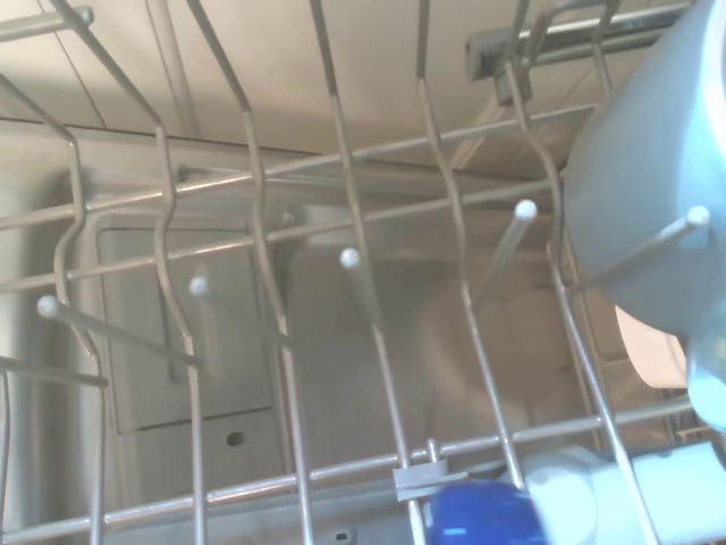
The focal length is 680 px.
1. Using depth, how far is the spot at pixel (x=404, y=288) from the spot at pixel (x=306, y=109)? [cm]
Somewhere around 14.8 cm.
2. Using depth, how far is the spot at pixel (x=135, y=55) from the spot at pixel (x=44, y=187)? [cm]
Somewhere around 11.3 cm.
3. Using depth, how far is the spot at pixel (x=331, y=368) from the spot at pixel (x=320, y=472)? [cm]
Somewhere around 18.5 cm.
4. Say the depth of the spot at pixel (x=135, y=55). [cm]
It's about 40.0 cm away.
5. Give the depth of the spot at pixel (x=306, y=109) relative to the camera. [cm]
The camera is 49.1 cm from the spot at pixel (x=306, y=109).
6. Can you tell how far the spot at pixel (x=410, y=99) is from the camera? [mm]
Roughly 505 mm.
